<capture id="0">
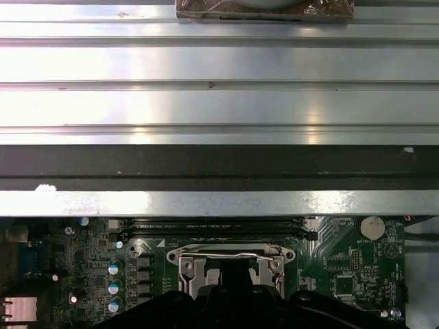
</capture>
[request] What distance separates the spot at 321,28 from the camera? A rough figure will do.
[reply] 10 inches
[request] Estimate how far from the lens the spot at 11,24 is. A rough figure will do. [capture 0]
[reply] 10 inches
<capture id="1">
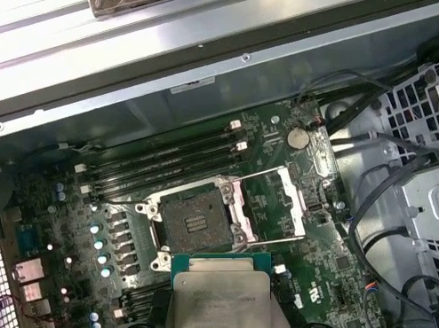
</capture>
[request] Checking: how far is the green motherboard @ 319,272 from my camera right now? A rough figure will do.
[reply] 13 inches
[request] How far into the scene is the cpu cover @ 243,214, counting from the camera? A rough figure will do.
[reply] 13 inches
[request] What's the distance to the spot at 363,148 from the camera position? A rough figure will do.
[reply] 14 inches
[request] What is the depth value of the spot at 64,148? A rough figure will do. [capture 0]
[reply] 3 inches
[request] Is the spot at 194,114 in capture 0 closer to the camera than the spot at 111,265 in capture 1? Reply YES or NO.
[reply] YES
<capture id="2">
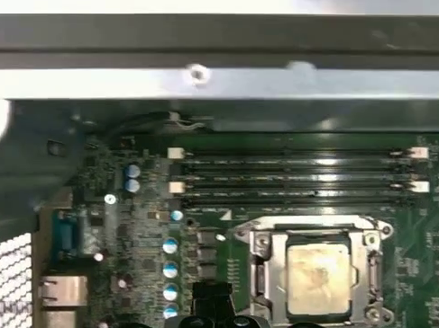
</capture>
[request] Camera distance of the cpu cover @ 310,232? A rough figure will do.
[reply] 9 inches
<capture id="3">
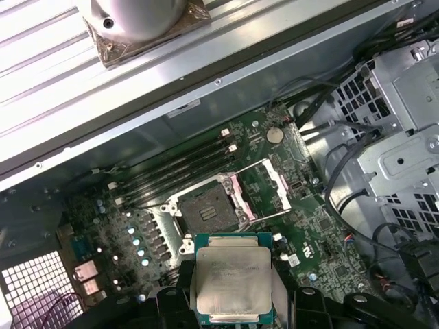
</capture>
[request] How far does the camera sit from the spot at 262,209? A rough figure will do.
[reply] 13 inches
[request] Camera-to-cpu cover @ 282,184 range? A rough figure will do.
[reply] 11 inches
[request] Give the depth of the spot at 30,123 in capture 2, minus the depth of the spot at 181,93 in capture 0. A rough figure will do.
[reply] -5 inches
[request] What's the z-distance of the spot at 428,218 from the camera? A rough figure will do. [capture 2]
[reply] 10 inches
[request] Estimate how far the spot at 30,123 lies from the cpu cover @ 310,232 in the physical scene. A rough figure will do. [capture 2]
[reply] 7 inches
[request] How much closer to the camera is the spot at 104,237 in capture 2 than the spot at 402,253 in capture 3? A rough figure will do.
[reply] 2 inches
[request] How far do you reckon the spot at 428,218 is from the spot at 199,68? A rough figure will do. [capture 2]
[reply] 9 inches
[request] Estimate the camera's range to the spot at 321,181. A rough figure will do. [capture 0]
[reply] 3 inches
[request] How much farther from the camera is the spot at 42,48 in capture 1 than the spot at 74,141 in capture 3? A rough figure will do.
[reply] 7 inches
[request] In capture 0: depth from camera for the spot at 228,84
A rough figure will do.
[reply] 10 inches
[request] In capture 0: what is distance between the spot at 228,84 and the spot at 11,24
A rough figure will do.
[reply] 8 inches
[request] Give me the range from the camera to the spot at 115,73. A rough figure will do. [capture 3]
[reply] 14 inches
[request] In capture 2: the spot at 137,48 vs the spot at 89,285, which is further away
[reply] the spot at 89,285
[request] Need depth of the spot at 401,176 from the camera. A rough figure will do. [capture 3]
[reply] 10 inches
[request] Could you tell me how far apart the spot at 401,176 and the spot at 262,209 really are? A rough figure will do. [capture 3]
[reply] 6 inches
